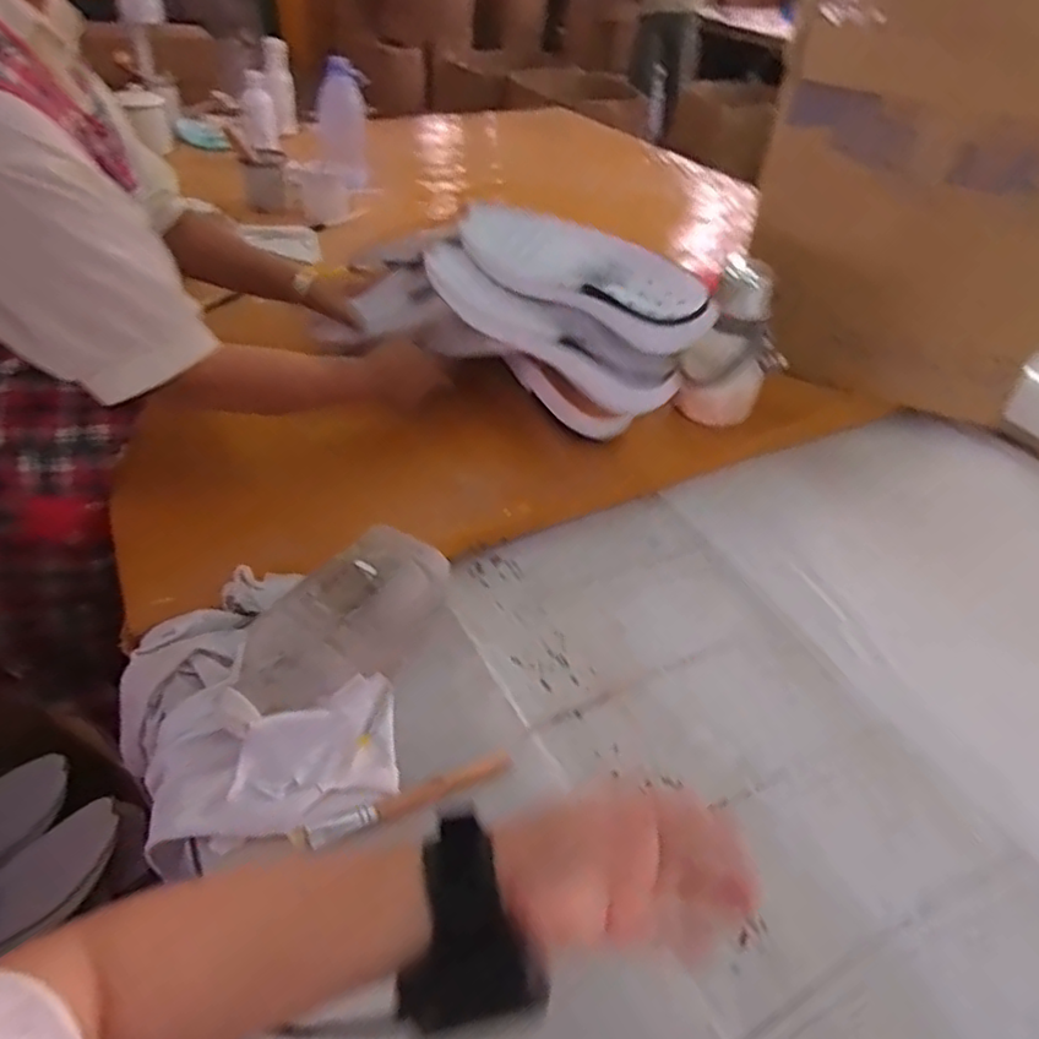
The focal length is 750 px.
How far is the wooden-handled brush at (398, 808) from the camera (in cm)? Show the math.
Edges: (290, 845), (511, 760)
True size across the line of sight: about 17.1 cm
Apparent size = sqrt((511 - 290)^2 + (845 - 760)^2) = 237 px
Distance = focal length * true size / apparent size = 750 * 17.1 / 237 = 54.1 cm
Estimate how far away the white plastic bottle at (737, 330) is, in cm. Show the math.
Edges: (768, 267), (695, 423)
True size across the line of sight: about 20.4 cm
Apparent size = sqrt((768 - 695)^2 + (423 - 267)^2) = 172 px
Distance = focal length * true size / apparent size = 750 * 20.4 / 172 = 89.0 cm
